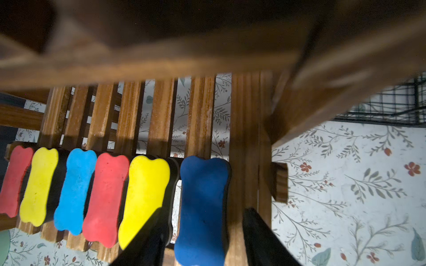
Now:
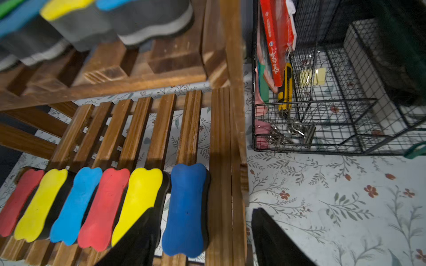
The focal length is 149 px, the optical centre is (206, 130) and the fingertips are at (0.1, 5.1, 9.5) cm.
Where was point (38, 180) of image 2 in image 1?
[29, 160]
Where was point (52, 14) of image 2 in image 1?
out of view
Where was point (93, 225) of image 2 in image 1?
[96, 219]
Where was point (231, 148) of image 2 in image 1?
[259, 131]
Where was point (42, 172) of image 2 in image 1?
[31, 151]
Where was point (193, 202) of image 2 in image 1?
[211, 209]
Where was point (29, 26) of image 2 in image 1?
out of view
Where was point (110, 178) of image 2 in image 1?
[107, 166]
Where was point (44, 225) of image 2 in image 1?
[46, 211]
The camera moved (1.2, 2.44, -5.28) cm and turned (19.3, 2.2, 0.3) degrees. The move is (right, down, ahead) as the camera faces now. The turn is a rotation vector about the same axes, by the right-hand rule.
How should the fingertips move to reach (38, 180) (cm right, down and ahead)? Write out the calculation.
In image 1: (29, 160)
Lens distortion: small
Corrected for the turn = (29, 160) rotated by (-19.3, -2.2, -0.3) degrees = (-13, 223)
Parallax in x = -13 − 38 = -51 px
Pixels from centre = -13 − 206 = -219 px
Depth = (focal length × move right − pixels from centre × move ahead) / parallax = (149 × 1.2 − (-219) × (-5.28)) / (-51) = (178.8 − 1156.32) / (-51) = -977.52 / (-51) = 19.2 cm
Right of the camera ≈ -21.6 cm
Down from the camera ≈ 6.1 cm
From the fingertips = (right, down, depth) − fingertips = (-21.6, 6.1, 19.2) − (0.1, 5.1, 9.5) = (-21.7, 1.0, 9.7) cm
Between the fingers? no
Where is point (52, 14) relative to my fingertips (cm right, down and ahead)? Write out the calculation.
In image 1: out of view, so can't triangulate
Depth ≈ 7.7 cm
Right of the camera ≈ -8.0 cm
Down from the camera ≈ -5.6 cm
From the fingertips = (right, down, depth) − fingertips = (-8.0, -5.6, 7.7) − (0.1, 5.1, 9.5) = (-8.1, -10.7, -1.8) cm
Between the fingers? no
